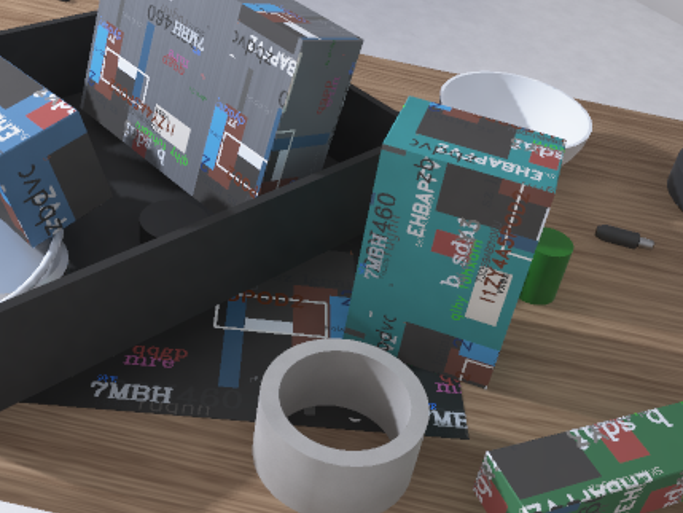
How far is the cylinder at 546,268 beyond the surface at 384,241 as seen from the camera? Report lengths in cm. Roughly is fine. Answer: roughly 10 cm
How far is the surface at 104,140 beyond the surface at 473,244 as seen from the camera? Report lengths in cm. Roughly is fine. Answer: roughly 22 cm
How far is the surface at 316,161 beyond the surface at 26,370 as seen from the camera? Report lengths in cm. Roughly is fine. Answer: roughly 15 cm
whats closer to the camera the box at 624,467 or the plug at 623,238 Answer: the box
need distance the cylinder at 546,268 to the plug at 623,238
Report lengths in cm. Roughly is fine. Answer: roughly 13 cm
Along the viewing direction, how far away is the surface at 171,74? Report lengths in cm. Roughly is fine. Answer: roughly 70 cm
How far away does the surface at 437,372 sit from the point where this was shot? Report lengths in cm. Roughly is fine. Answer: roughly 61 cm
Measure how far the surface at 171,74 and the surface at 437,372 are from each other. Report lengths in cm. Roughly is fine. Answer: roughly 30 cm
